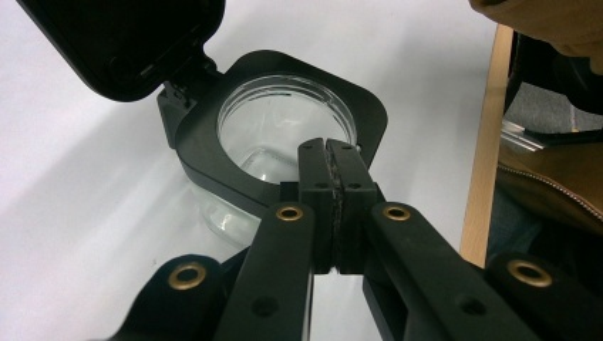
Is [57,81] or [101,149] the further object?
[57,81]

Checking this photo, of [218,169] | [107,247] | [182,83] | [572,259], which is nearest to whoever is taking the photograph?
[218,169]

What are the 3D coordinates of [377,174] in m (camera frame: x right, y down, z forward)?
(0.054, 0.002, 0.220)

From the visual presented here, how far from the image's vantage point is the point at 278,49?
0.273 m

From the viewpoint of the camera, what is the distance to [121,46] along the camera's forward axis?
0.109 m

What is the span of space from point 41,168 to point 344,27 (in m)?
0.271

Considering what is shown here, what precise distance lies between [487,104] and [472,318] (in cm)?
28.1

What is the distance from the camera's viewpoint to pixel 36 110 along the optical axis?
8.14 inches

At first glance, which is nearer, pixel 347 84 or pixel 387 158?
pixel 347 84

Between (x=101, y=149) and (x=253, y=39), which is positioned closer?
(x=101, y=149)

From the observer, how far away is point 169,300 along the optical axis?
53mm

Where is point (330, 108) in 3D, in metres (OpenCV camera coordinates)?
(0.014, -0.029, 0.146)

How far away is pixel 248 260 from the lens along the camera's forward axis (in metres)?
0.061

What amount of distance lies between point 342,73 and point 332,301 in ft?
0.613

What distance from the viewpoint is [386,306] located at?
71mm

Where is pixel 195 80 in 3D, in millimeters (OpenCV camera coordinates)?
(-46, -40, 134)

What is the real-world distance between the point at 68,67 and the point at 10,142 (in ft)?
0.232

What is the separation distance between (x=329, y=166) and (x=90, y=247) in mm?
149

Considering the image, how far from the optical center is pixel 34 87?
0.216 meters

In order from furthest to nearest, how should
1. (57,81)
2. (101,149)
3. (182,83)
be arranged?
(57,81), (101,149), (182,83)

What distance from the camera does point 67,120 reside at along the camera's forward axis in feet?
0.677

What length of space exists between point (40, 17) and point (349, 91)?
11.1 centimetres

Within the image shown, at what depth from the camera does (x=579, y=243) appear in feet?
0.846
